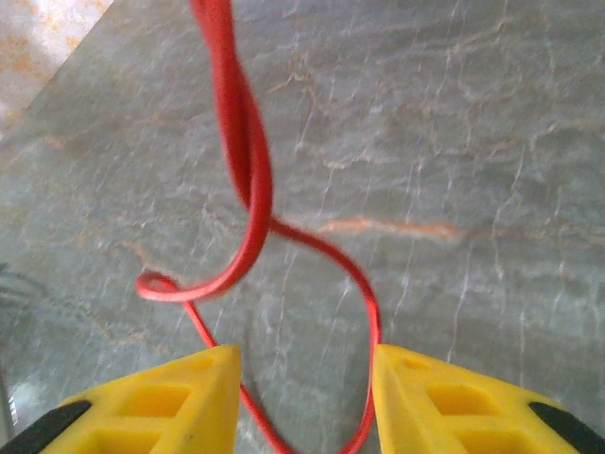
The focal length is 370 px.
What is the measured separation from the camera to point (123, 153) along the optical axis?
27.4 cm

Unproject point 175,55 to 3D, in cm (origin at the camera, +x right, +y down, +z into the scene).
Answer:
(-11.0, -14.1, 30.8)

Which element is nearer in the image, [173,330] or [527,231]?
[527,231]

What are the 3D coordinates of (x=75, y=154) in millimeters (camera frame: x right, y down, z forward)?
(-204, -61, 324)

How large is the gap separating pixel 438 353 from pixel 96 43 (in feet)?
1.71

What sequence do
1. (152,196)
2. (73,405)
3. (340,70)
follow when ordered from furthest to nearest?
1. (152,196)
2. (340,70)
3. (73,405)

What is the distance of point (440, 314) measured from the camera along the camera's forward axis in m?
0.11

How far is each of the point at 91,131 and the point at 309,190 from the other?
10.36 inches

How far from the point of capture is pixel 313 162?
17.0cm

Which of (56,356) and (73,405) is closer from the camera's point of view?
(73,405)

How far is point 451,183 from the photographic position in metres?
0.13

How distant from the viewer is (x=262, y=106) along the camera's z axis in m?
0.21

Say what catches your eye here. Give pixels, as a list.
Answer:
- red cable (248, 170)

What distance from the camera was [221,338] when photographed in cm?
15.2

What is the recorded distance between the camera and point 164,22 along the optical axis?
359mm

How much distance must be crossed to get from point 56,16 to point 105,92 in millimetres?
304

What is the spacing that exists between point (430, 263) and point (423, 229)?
0.01 metres

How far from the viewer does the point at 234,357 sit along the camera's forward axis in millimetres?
86
